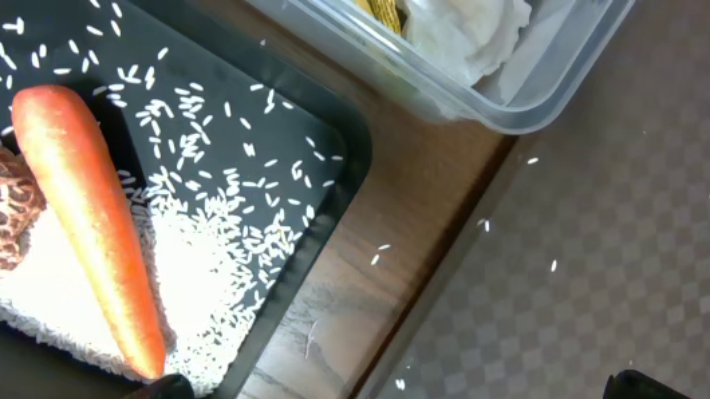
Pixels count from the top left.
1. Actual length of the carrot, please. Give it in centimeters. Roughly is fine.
around 14 centimeters
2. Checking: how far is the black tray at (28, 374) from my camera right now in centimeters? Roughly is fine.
around 21 centimeters
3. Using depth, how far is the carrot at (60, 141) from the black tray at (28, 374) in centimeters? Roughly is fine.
around 11 centimeters
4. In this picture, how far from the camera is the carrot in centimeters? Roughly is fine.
around 18 centimeters
